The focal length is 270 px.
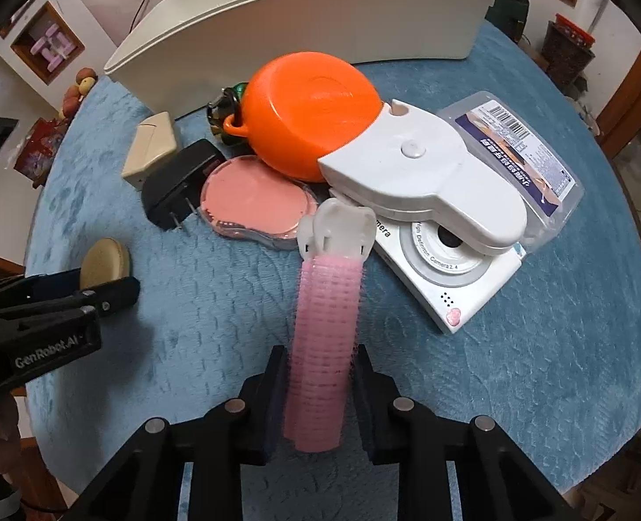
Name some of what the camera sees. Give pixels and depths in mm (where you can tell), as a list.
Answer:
- white bin (298, 30)
- pink hair roller (324, 337): 100 mm

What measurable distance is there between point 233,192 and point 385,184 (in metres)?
0.078

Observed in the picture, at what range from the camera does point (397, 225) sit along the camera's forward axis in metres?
0.113

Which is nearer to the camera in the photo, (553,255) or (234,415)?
(234,415)

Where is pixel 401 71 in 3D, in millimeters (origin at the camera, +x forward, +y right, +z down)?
(173, 64, -154)

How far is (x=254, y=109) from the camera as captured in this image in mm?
106

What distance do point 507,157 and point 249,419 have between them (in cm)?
15.7

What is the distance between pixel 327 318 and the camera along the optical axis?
0.332 ft

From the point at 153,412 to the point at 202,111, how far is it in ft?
0.730

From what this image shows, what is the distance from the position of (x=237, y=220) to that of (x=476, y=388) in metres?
0.145

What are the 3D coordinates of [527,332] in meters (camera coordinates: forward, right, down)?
(0.109, 0.110, 0.035)

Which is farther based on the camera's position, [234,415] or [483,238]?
[483,238]

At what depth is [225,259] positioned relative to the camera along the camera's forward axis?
141mm

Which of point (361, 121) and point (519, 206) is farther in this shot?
point (361, 121)

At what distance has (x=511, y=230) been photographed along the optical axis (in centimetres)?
8.2

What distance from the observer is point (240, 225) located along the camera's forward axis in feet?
0.427

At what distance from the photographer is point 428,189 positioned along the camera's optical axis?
94 millimetres

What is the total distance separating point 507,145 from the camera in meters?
0.106
